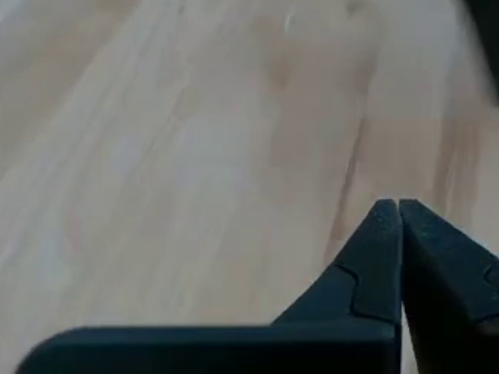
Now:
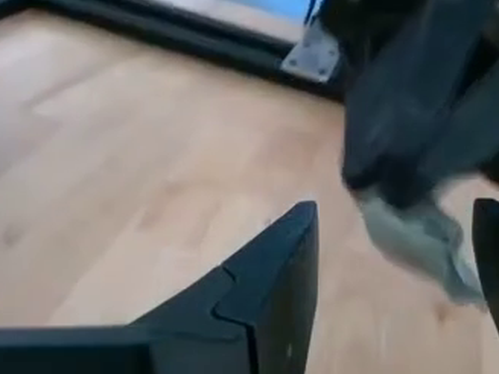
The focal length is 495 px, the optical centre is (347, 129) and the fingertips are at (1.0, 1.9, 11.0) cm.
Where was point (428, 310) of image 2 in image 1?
[340, 5]
